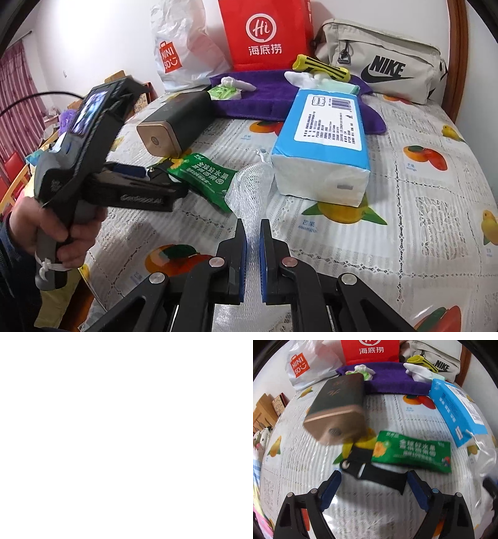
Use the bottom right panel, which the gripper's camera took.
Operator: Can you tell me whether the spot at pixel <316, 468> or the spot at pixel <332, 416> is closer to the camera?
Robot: The spot at pixel <332, 416>.
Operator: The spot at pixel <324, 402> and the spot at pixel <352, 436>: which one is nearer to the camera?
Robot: The spot at pixel <324, 402>.
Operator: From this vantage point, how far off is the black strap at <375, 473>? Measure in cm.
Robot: 11.5 centimetres.
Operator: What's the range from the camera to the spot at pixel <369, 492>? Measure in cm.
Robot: 10.7 centimetres.
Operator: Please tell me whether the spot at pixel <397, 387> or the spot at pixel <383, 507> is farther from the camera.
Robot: The spot at pixel <397, 387>.
